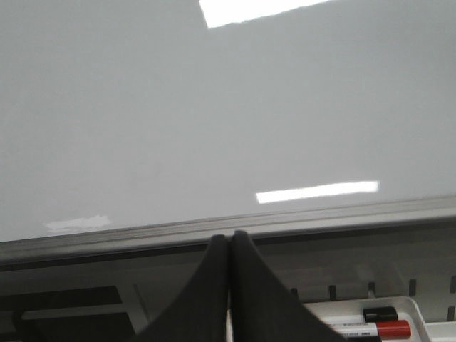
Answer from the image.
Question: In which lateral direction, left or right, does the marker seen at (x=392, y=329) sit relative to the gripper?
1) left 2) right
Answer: 2

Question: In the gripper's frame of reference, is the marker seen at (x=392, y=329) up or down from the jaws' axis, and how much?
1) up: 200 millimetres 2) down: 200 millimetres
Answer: 2

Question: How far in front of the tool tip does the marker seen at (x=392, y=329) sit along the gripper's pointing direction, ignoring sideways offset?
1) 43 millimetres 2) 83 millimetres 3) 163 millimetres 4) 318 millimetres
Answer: 3

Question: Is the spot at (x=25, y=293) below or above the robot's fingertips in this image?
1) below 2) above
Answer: 1

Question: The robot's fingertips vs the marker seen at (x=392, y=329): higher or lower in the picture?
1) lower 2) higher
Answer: 2

